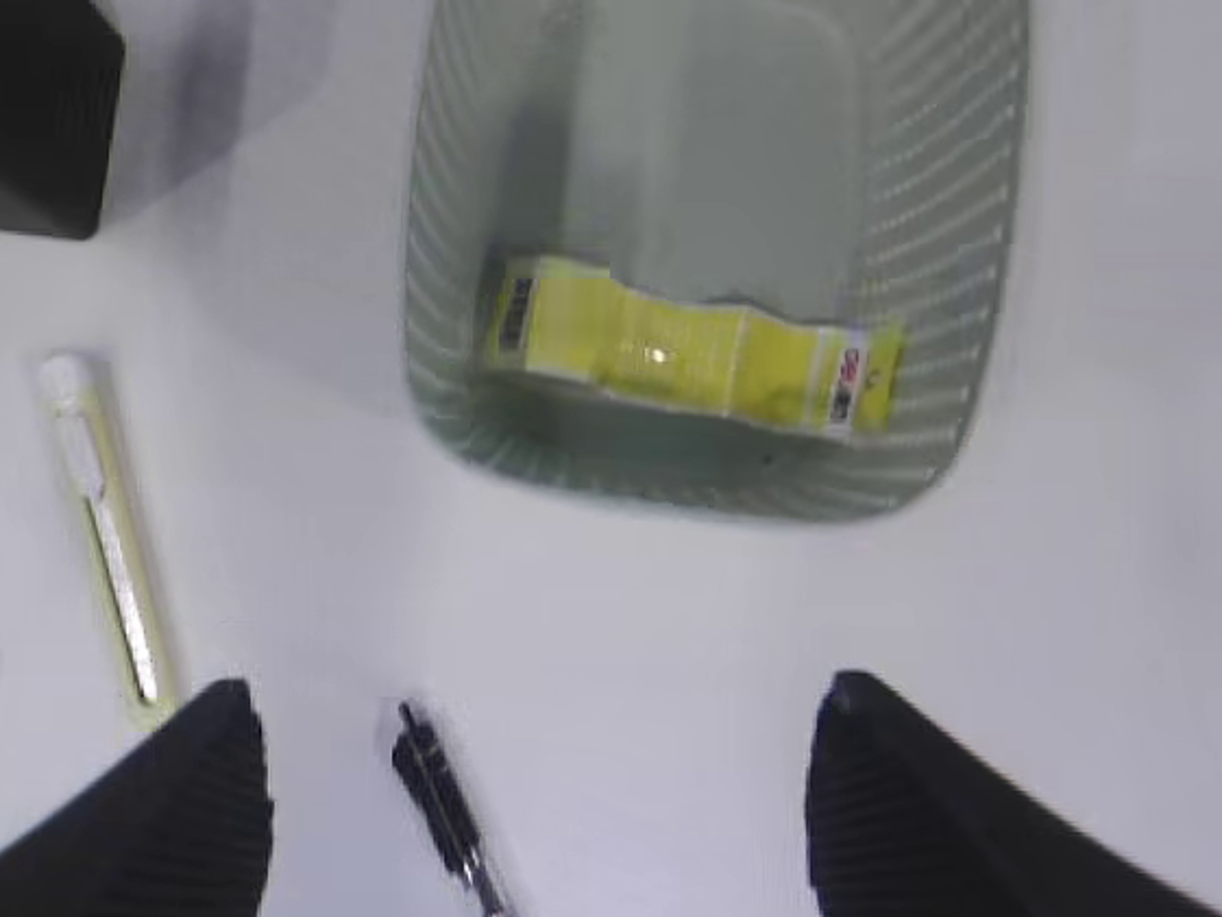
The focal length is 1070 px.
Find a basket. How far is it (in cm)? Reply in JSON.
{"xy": [933, 262], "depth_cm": 36.4}
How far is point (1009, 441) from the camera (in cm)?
36.2
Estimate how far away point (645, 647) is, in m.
0.355
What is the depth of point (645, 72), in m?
0.366
